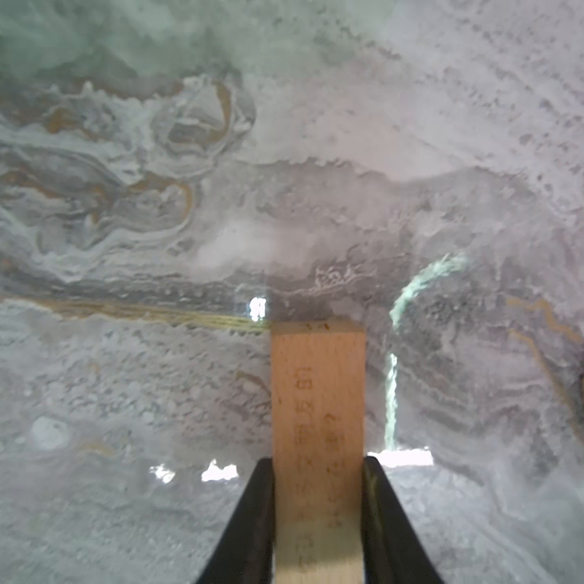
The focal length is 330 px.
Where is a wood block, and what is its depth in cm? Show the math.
Location: (317, 351)
Edges: (273, 452), (363, 452)
Size in pixels = 363 − 273 = 90 px
Physical size ≈ 2.3 cm
Depth = focal length × physical size ÷ size in pixels = 330 × 2.3 ÷ 90 = 8.4 cm
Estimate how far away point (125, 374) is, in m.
0.096
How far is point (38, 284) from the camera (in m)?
0.093
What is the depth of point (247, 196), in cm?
9.3
